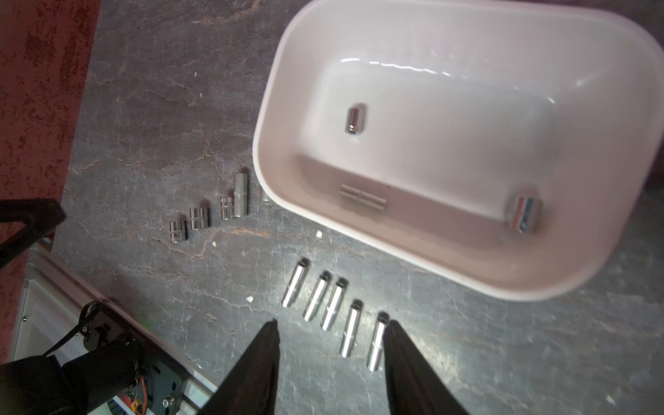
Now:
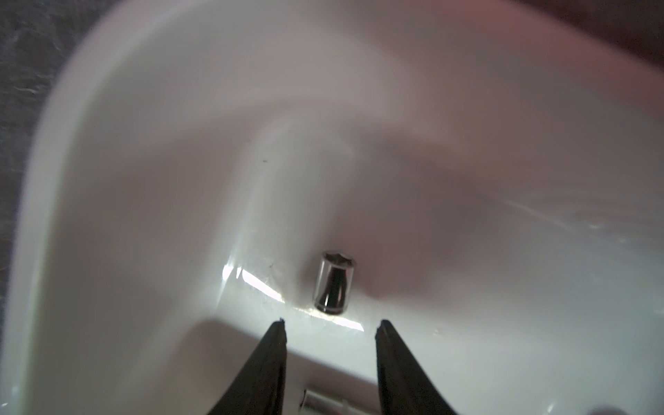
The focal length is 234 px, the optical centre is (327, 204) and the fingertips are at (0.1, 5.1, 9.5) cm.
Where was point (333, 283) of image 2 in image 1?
[354, 118]
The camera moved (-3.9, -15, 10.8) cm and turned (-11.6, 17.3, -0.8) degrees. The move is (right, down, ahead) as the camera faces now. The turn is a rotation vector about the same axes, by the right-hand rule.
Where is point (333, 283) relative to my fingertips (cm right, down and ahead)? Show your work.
In image 1: (354, 118)
Lens distortion: small, but non-square pixels can throw off triangulation
Estimated depth: about 10.7 cm
Right of the camera: about 0.3 cm
Down from the camera: about 3.4 cm
Offset = (right, down, depth) - fingertips = (0.3, 3.4, 10.7) - (0.1, 5.1, 9.5) = (0.2, -1.7, 1.2) cm
Is that point where the fingertips would close? no
